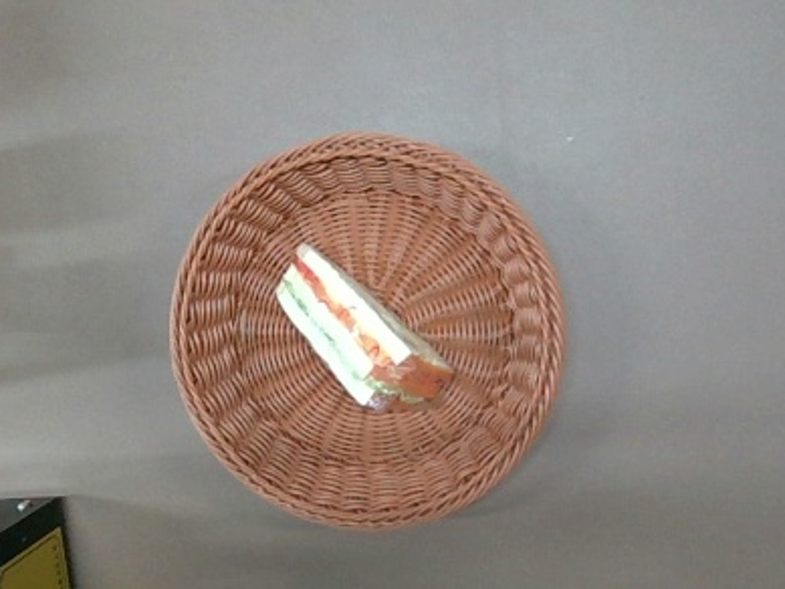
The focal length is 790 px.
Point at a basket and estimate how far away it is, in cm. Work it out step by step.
Pixel: (398, 208)
Edge pixels: (229, 192), (507, 470)
Size in pixels = sqrt((507 - 229)^2 + (470 - 192)^2) = 393 px
Physical size ≈ 28.8 cm
Distance from the camera = focal length * physical size / size in pixels = 790 * 28.8 / 393 = 57.9 cm
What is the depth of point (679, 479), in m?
0.635
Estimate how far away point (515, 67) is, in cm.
59.4
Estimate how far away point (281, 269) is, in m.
0.613
